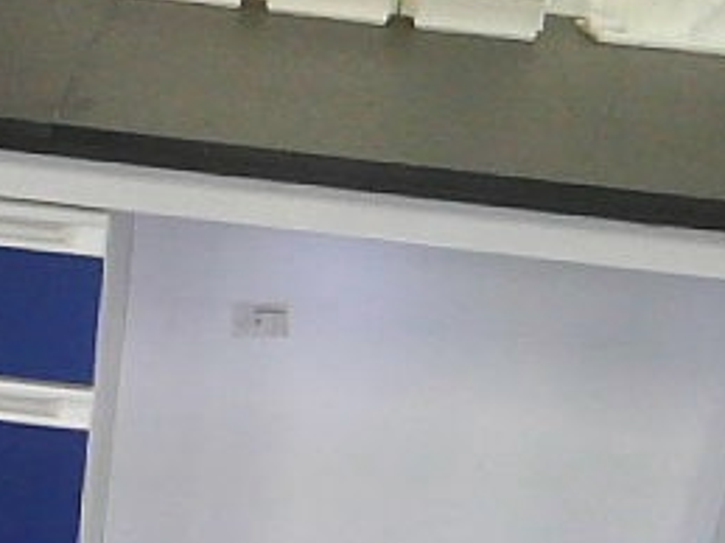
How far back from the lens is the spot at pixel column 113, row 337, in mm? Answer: Approx. 1175 mm.
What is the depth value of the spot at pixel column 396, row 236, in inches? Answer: Approx. 39.8 in.
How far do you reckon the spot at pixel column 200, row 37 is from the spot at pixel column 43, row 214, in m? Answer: Approx. 0.350 m.
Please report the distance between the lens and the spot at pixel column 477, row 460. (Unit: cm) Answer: Approx. 149.1 cm.
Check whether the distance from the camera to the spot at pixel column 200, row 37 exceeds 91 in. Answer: No.
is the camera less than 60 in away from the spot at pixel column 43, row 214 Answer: Yes.
